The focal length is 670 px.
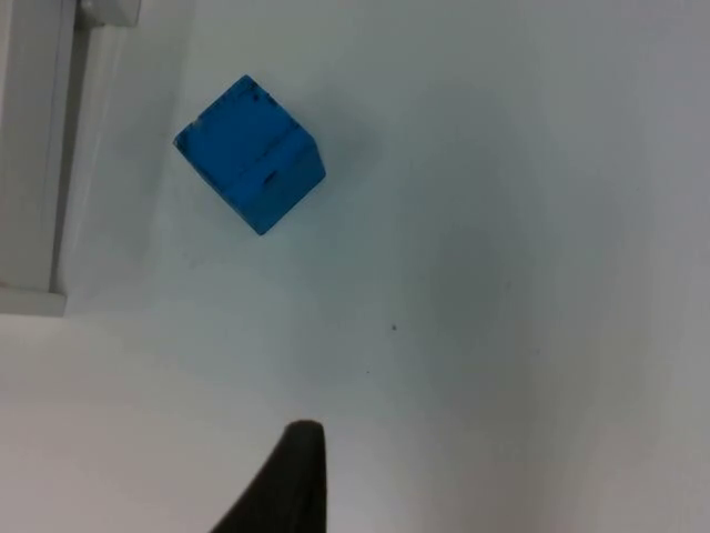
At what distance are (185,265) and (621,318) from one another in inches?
8.85

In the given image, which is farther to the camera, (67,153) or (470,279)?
(67,153)

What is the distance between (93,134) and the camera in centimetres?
37.9

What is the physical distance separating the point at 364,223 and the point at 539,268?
93 millimetres

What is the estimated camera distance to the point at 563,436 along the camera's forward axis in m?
0.328

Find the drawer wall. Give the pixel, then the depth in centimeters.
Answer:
(34,144), 32.9 centimeters

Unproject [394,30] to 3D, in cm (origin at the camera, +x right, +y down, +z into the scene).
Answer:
(2.3, -14.3, 38.1)

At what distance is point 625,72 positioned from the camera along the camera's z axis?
36.7cm

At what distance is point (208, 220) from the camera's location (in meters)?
0.364

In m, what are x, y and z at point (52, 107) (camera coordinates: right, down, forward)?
(-0.152, -0.090, 0.345)

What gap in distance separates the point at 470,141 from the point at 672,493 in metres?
0.200

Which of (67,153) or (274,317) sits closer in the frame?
(274,317)

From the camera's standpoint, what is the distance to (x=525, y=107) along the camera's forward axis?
1.202 ft

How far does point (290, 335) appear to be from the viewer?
34.7cm

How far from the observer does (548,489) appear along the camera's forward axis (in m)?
0.323

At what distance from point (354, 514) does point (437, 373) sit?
79 millimetres

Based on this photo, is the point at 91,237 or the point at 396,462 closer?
the point at 396,462

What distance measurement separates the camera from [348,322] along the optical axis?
1.138 feet
